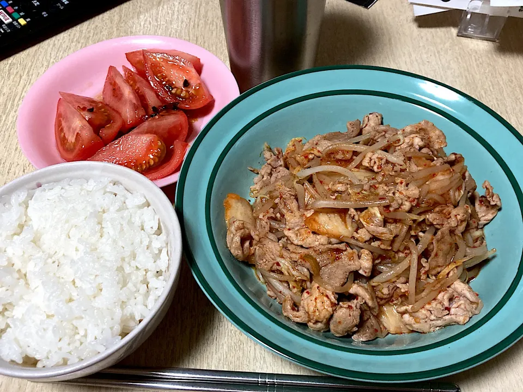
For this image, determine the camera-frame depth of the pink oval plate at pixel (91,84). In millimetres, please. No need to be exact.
521 millimetres
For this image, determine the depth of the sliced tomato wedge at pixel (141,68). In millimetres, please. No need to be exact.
515 millimetres
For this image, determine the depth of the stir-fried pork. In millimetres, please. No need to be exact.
414 millimetres
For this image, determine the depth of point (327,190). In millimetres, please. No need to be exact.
435 millimetres
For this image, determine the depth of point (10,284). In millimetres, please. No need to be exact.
382 millimetres
